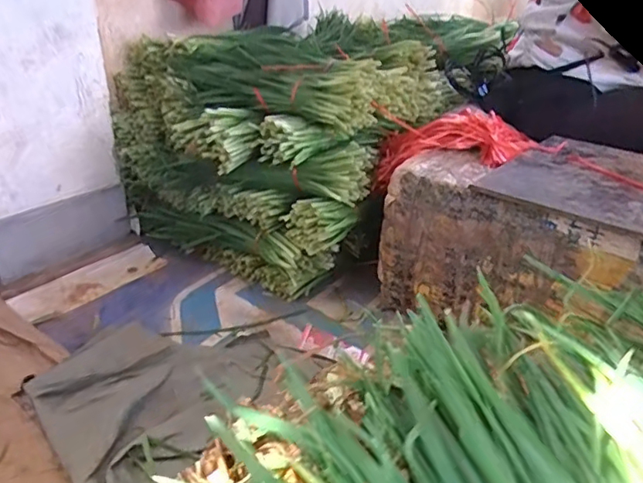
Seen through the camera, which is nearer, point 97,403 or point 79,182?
point 97,403

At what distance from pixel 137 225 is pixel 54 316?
1.151 feet

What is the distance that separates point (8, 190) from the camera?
3.519 feet

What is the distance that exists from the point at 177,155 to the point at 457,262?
2.092 feet

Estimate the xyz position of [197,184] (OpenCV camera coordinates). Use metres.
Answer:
(-0.265, -0.121, 1.196)

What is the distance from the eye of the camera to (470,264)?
3.154 feet

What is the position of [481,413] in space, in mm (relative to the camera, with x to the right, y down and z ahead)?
(89, 95, 311)

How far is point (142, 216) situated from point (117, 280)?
8.44 inches

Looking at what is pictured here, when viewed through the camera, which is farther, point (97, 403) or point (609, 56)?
point (609, 56)

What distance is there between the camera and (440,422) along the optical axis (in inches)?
12.03

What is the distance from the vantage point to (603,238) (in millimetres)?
812

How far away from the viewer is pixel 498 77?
1.365 m

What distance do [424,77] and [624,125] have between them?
17.31 inches

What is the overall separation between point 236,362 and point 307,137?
0.438m

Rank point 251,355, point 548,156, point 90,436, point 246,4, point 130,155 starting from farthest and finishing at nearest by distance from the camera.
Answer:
point 246,4 > point 130,155 > point 548,156 > point 251,355 > point 90,436

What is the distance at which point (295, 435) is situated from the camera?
0.308 meters

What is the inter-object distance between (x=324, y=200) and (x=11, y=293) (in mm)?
622

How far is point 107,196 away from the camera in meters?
1.253

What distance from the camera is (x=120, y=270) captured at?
1186 mm

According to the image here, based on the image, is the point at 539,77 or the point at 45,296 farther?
the point at 539,77

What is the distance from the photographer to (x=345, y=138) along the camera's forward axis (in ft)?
3.501

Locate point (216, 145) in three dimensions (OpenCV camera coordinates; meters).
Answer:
(-0.204, -0.186, 1.082)

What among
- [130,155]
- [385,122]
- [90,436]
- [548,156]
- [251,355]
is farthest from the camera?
[130,155]
